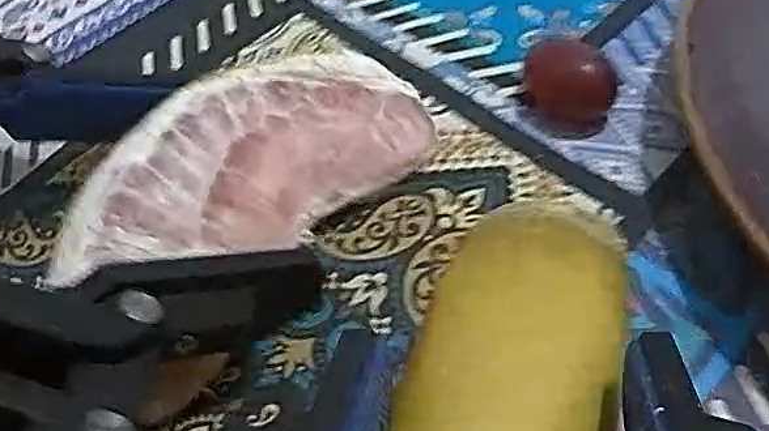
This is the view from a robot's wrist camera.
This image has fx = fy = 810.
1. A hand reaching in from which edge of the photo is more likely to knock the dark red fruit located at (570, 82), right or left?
right
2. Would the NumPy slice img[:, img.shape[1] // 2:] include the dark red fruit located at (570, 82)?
yes
